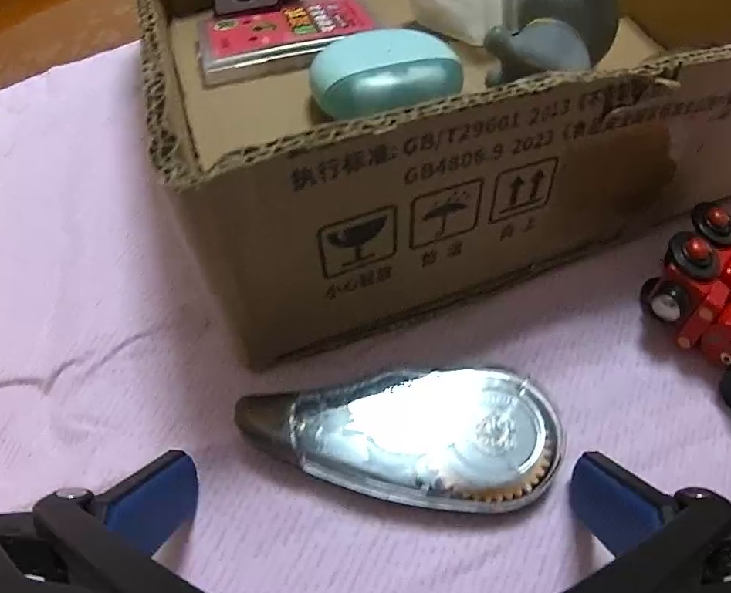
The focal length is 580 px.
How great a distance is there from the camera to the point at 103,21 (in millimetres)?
335

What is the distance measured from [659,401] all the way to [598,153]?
0.253 ft

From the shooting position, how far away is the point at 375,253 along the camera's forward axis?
146mm

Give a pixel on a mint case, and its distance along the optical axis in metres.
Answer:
[384, 73], 0.198 metres

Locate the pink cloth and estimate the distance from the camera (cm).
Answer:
[6, 297], 18.8 cm

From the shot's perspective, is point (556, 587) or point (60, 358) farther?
point (60, 358)

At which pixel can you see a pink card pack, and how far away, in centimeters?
(276, 31), 24.8 centimeters

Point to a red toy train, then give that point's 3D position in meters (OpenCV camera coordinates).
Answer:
(728, 293), at (0.113, -0.002, 0.154)

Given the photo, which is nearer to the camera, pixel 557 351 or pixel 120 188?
pixel 557 351

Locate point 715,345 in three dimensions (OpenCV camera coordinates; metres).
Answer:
(0.110, 0.014, 0.157)

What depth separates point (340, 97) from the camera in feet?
0.650

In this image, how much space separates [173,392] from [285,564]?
6.2cm

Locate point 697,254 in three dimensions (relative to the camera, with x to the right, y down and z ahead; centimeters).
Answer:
(10.0, -1.4, 15.3)

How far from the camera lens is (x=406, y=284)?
0.162 m

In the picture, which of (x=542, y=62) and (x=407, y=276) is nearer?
(x=407, y=276)

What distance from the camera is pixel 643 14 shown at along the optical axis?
0.260m

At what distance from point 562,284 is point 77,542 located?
0.530ft

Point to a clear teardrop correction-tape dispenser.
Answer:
(415, 439)

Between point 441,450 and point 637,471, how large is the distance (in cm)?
5.9

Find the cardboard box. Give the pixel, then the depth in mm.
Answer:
(492,204), 149 mm

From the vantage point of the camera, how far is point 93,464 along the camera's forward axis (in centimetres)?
14.9

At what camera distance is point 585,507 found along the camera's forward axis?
121 millimetres

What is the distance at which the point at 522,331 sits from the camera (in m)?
0.174
